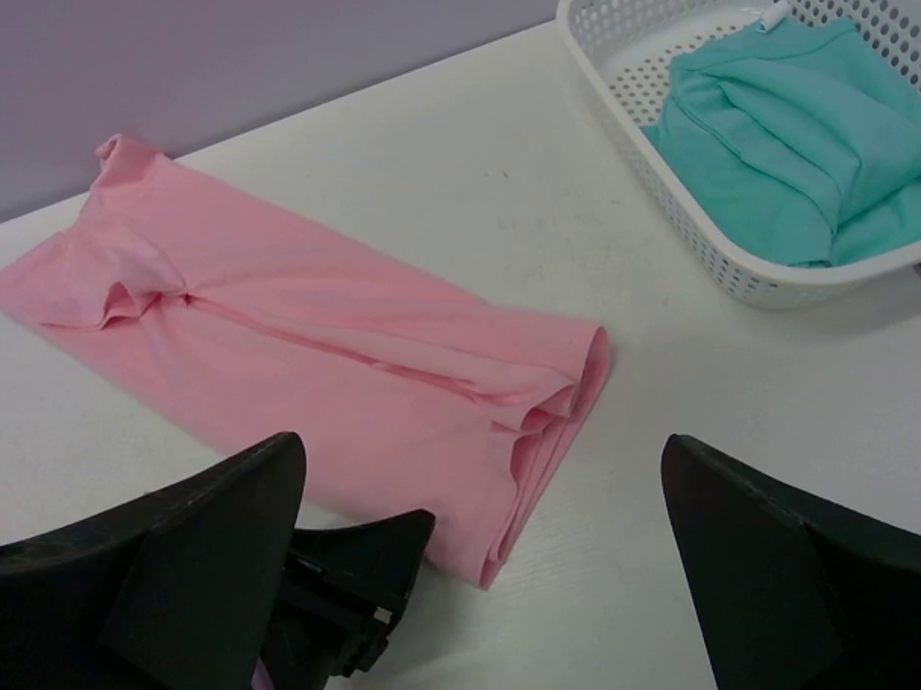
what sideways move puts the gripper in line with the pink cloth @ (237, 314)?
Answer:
left by 21.8 centimetres
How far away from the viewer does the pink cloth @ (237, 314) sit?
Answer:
53.8 centimetres
